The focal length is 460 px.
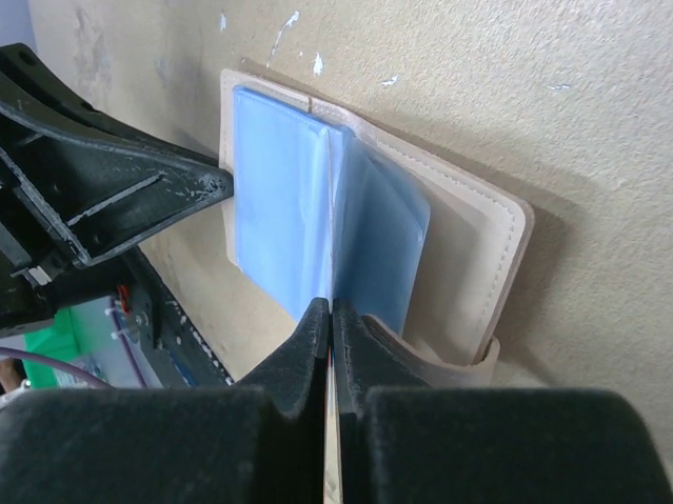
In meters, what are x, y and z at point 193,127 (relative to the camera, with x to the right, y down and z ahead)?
(-0.082, -0.071, 0.263)

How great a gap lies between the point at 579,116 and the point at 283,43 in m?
0.120

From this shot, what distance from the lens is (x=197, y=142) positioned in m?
0.264

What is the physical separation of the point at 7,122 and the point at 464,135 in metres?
0.193

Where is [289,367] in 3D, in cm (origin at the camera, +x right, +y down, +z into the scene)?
(-0.9, 2.2, 8.6)

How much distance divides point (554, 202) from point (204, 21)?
0.188 meters

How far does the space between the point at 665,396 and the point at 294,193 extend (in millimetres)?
135

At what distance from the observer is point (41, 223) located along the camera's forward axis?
0.699 ft

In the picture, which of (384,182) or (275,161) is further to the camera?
(275,161)

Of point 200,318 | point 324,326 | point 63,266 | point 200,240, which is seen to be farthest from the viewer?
point 200,318

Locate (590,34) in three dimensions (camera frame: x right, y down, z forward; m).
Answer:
(0.056, -0.048, 0.101)

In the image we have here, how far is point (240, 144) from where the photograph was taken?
8.05 inches

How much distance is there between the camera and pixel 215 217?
10.78 inches

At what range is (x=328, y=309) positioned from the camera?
0.429ft

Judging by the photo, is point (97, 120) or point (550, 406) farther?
point (97, 120)

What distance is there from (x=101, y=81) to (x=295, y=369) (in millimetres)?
372

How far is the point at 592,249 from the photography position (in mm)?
113

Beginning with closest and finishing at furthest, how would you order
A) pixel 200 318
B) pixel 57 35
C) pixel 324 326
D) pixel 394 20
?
pixel 324 326 → pixel 394 20 → pixel 200 318 → pixel 57 35

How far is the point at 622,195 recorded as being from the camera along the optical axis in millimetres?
104

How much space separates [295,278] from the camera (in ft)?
0.649

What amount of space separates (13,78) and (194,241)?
0.447 feet

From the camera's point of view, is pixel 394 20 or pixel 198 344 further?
pixel 198 344

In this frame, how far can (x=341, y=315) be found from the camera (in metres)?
0.123
